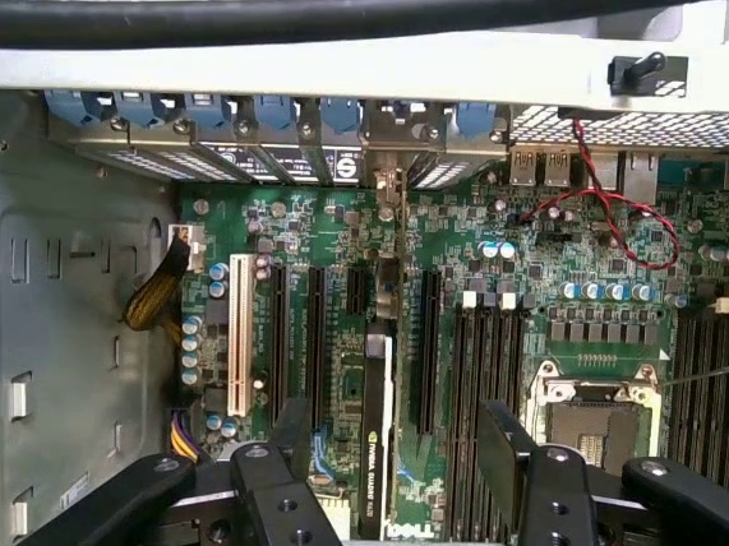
depth reading for the gpu - 20.9 cm
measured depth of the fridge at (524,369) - Not in this picture
can see the green motherboard - Yes
